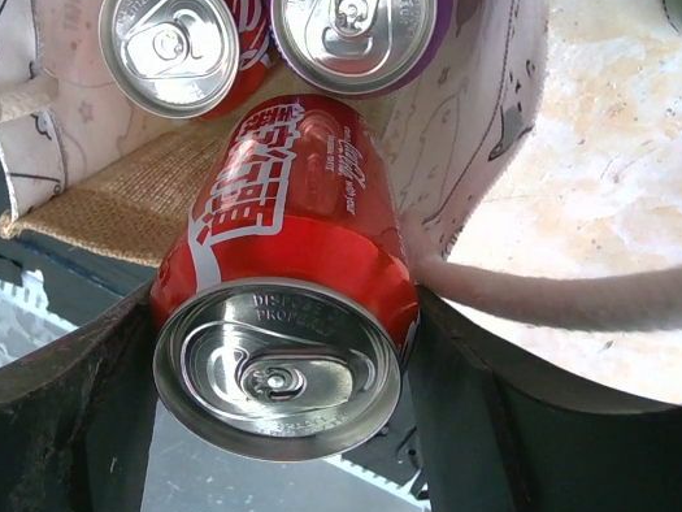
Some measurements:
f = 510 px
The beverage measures 58mm across.
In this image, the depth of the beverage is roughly 100mm.
